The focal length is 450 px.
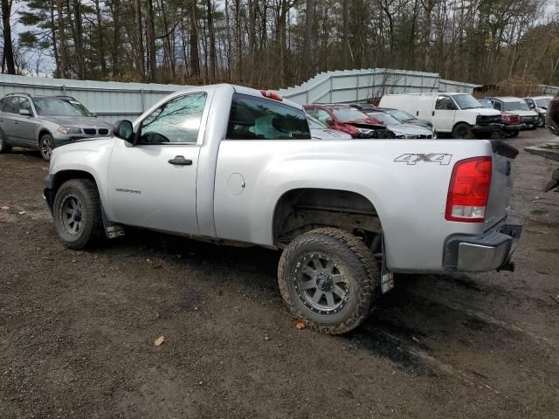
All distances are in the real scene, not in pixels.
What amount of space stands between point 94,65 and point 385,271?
109 feet

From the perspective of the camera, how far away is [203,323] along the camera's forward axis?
3520mm

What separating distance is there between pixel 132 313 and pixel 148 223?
1026 millimetres

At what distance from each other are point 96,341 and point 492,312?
3.22 meters

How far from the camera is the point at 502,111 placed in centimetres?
2212

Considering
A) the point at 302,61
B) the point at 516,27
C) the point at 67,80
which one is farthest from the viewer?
the point at 516,27

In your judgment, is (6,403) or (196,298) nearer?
(6,403)

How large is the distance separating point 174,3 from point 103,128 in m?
19.0

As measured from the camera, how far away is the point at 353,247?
10.6ft

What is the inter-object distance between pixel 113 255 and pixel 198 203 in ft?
5.32

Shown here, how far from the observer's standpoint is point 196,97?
416 cm

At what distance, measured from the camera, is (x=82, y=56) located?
24.1m

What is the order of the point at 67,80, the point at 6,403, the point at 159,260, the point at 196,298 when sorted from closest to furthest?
1. the point at 6,403
2. the point at 196,298
3. the point at 159,260
4. the point at 67,80

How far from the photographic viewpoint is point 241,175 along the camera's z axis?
3660 mm

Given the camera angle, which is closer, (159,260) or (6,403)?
(6,403)

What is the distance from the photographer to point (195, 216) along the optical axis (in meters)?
3.96

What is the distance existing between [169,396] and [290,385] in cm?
73

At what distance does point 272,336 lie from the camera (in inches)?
132

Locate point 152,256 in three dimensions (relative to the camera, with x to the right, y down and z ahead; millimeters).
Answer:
(-1402, 515, 4957)

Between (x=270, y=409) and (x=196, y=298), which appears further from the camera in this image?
(x=196, y=298)

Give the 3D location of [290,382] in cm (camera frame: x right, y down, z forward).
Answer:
(7, 108, 281)

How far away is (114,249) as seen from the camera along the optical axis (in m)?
5.11

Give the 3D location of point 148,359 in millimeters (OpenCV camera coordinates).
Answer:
(-879, 1008, 3025)
